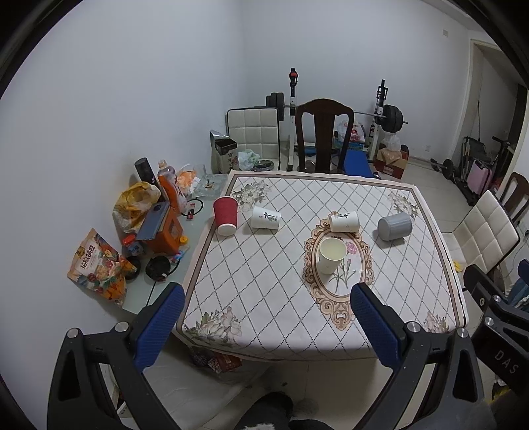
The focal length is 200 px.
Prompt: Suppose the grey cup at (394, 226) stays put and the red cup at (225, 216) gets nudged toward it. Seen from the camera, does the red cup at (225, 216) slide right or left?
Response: right

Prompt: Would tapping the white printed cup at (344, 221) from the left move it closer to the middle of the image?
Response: no

